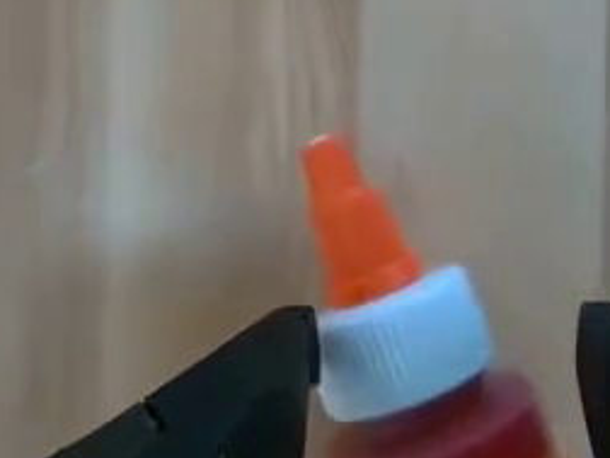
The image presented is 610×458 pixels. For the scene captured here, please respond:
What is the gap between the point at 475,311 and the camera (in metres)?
0.116

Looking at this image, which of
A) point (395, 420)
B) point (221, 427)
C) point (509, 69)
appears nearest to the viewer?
point (221, 427)

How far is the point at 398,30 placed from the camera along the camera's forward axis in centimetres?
13.3

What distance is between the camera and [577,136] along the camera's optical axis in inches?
5.23

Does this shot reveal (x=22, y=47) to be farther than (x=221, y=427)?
Yes

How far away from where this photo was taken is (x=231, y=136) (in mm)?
136

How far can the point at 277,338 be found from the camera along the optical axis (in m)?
0.094

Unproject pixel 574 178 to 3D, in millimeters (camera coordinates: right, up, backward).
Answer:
(47, 9, -133)

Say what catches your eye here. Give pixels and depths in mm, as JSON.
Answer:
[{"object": "orange-capped red bottle", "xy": [422, 418], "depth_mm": 112}]

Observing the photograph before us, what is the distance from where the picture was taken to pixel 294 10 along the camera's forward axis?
0.441 feet

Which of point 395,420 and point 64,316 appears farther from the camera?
point 64,316

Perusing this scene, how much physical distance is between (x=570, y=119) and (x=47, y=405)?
0.340 feet

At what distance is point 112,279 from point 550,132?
0.080 metres

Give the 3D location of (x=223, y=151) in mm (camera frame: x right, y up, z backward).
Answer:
(-14, 13, -136)

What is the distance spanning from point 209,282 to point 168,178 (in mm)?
19

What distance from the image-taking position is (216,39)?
0.444 ft

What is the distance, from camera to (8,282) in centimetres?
14.0

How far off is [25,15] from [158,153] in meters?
0.032
